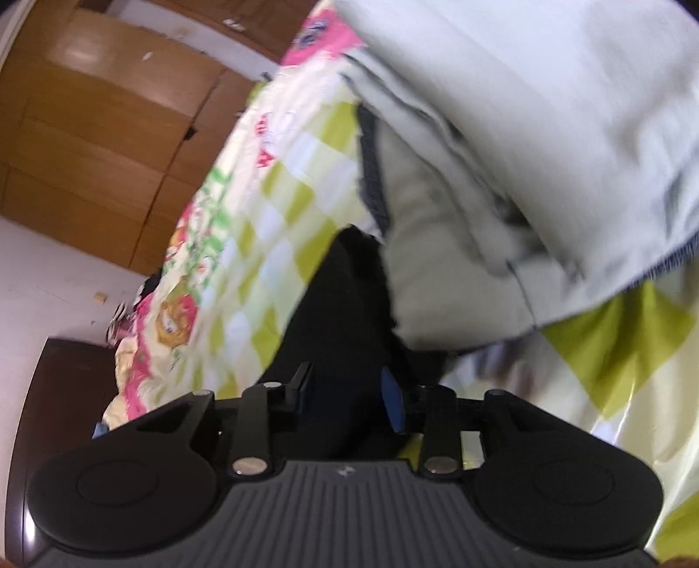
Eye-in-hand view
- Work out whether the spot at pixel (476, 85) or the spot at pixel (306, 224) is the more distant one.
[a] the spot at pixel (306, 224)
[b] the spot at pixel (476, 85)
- [a]
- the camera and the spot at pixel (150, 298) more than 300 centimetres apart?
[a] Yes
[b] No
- [b]
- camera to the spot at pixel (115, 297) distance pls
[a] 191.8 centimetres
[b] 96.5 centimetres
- [a]
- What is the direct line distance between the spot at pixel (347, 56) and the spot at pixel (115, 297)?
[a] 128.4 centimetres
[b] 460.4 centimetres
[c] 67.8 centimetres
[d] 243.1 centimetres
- [d]
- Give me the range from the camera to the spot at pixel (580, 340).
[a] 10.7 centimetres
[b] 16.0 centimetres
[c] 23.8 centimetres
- [a]
